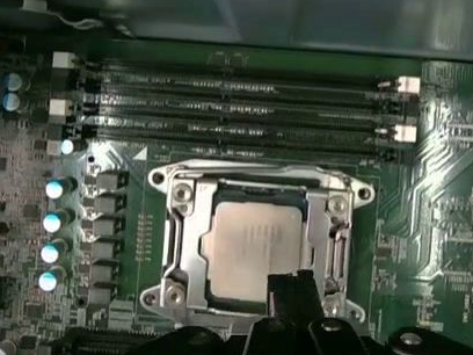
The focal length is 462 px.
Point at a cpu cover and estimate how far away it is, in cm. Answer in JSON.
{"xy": [181, 239], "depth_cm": 20.6}
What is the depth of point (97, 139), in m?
0.210
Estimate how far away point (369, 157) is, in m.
0.208
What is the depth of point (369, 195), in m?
0.210
